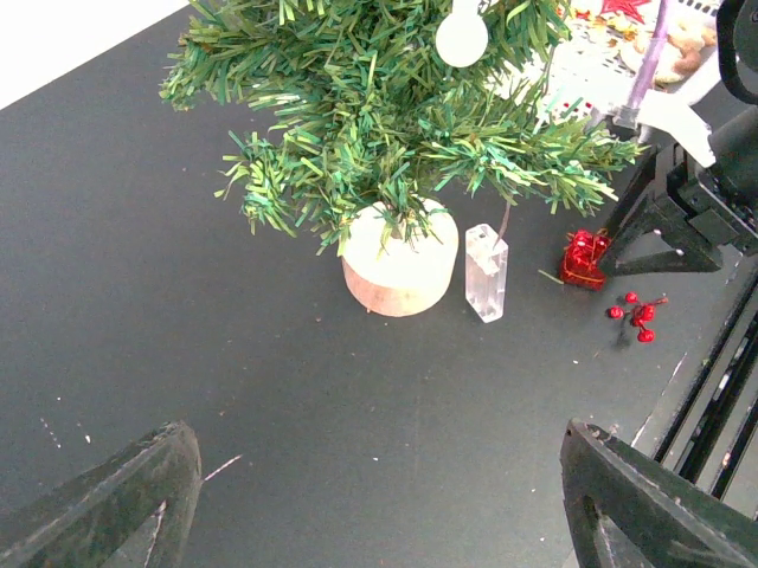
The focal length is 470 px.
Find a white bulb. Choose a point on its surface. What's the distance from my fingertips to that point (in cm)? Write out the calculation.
Where the fingertips would meet: at (383, 448), depth ≈ 9.6 cm
White bulb: at (462, 38), depth ≈ 13.7 cm
Forward = object depth − fingertip depth = 13.7 − 9.6 = 4.1 cm
Right of the fingertips ≈ 2.4 cm
Down from the fingertips ≈ -10.7 cm
Distance = √(forward² + right² + down²) = √(4.1² + 2.4² + (-10.7)²) = 11.7 cm
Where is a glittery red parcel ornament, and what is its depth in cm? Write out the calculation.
Location: (580, 271)
Edge pixels: (579, 285), (592, 233)
Size in pixels = √((592 − 579)² + (285 − 233)²) = 54 px
True size ≈ 4.4 cm
Distance from the camera = focal length × true size ÷ size in pixels = 470 × 4.4 ÷ 54 = 38.3 cm
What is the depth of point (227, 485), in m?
0.327
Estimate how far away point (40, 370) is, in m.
0.369
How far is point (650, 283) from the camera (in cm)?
40.1
